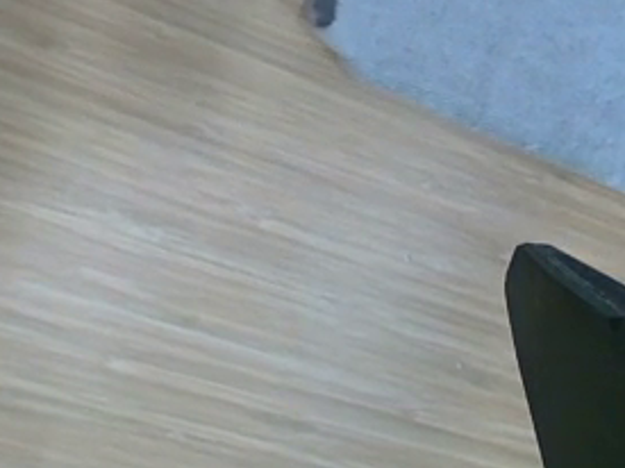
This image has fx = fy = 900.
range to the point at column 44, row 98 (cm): 29.6
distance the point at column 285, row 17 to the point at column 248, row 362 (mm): 131
